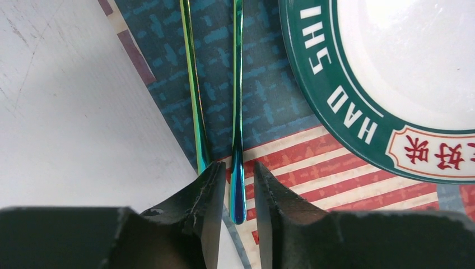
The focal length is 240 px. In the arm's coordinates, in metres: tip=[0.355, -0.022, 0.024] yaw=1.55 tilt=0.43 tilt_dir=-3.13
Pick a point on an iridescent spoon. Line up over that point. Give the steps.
Iridescent spoon: pixel (203, 159)
Where the gripper would land: (238, 167)
Error right in the picture: about -0.021 m
Error up in the picture: about 0.006 m
Picture right, in the arm's axes = (cos(yaw), sin(yaw)) = (cos(1.55), sin(1.55)) = (0.021, 1.000)
Picture up, in the arm's axes = (-sin(yaw), cos(yaw)) = (-1.000, 0.021)
Move = error right * picture right + error up * picture up = -0.021 * (0.021, 1.000) + 0.006 * (-1.000, 0.021) = (-0.006, -0.021) m
Target = tip + move = (0.355, -0.022) + (-0.006, -0.021) = (0.349, -0.043) m
Distance to move = sqrt((-0.006)^2 + (-0.021)^2) = 0.022 m
Lined up already (within 0.02 m)? 0.022 >= 0.02, so no
